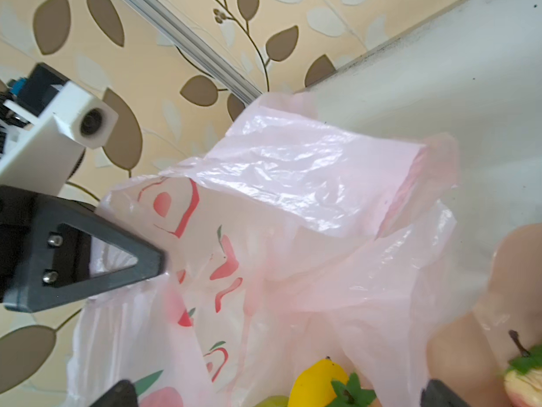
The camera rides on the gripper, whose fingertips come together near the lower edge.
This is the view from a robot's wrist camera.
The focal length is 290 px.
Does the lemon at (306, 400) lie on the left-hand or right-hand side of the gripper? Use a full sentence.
For alignment with the lemon at (306, 400), the direction of travel is right.
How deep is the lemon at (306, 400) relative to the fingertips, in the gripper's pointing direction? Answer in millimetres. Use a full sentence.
Ignoring sideways offset, the lemon at (306, 400) is ahead of the fingertips along the gripper's pointing direction by 124 mm.
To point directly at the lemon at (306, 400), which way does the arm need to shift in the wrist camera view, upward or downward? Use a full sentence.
In the gripper's camera frame, the direction toward the lemon at (306, 400) is down.
